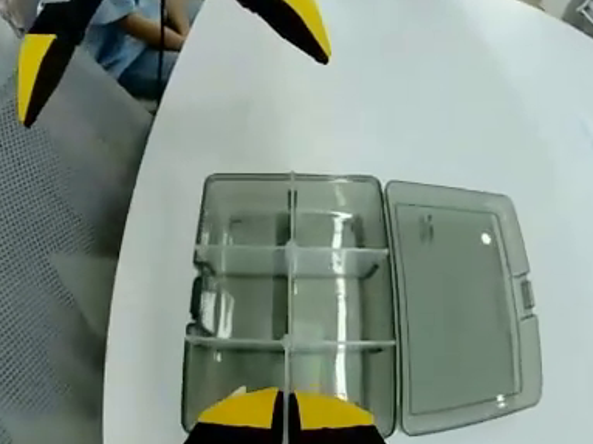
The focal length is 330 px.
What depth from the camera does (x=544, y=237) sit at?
0.792 ft

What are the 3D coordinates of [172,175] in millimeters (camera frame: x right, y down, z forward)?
(-104, -40, 261)

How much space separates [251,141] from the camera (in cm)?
27.7

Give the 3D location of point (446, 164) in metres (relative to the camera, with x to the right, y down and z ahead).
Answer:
(0.136, -0.053, 0.272)

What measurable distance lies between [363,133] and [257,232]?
0.435 ft

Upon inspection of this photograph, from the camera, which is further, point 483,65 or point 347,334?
point 483,65

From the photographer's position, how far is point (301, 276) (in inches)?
8.76

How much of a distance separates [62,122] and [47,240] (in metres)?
0.10

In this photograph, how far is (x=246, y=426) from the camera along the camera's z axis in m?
0.08

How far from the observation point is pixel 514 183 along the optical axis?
0.27 metres

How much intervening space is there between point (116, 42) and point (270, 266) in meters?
0.84

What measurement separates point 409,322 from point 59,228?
264 millimetres

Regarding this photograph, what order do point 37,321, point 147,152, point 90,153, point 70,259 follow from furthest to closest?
1. point 147,152
2. point 90,153
3. point 70,259
4. point 37,321

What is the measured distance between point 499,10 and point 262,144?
61.5 cm

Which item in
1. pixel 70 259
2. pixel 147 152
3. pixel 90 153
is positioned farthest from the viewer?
pixel 147 152

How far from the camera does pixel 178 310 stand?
21.1 centimetres

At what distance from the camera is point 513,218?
213mm

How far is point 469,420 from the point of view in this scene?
150mm

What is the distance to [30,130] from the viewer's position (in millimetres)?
184

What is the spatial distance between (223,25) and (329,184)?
1.025 feet

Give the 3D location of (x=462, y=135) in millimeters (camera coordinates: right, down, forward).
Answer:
(165, -89, 289)

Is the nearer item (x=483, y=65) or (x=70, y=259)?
(x=70, y=259)

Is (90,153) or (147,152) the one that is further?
(147,152)
